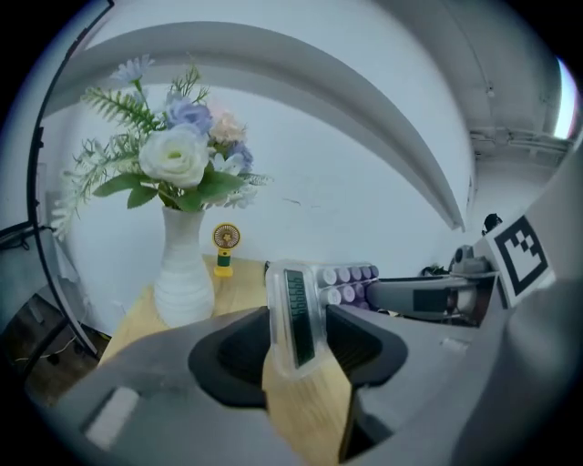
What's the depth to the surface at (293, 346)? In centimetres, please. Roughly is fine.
9 cm
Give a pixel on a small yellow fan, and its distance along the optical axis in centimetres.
(226, 248), 35 cm
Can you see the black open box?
no
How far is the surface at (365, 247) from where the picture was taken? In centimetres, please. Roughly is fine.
68 cm
